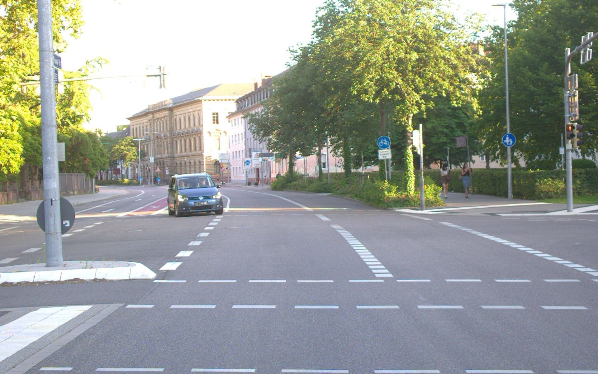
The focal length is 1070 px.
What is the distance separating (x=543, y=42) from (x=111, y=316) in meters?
38.8

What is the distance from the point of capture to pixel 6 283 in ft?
50.7

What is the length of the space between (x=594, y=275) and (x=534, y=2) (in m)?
40.6

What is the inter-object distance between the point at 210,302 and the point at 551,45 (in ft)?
122

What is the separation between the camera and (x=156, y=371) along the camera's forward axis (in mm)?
8362

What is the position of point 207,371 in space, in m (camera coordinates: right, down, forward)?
(-0.69, 1.45, 8.26)

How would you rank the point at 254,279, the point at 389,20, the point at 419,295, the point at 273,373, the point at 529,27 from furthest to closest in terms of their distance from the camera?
1. the point at 529,27
2. the point at 389,20
3. the point at 254,279
4. the point at 419,295
5. the point at 273,373

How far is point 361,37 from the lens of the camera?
4383 centimetres

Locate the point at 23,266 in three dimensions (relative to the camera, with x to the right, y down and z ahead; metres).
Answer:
(-4.89, 1.48, 19.07)

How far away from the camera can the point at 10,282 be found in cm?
1544

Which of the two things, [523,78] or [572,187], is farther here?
[523,78]

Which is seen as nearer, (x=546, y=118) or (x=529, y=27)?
(x=546, y=118)

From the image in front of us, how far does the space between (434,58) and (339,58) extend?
377 cm

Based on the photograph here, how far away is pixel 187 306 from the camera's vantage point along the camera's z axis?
12.4 metres

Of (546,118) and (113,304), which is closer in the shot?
(113,304)

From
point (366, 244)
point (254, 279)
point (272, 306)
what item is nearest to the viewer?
point (272, 306)

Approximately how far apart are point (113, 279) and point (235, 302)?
10.7 feet

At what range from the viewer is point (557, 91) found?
154 feet

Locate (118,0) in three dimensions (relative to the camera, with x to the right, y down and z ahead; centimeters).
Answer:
(-690, -703, 4124)

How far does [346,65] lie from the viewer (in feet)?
143

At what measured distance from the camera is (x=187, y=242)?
78.6ft

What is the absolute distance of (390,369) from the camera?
27.3 ft

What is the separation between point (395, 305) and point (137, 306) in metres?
2.99
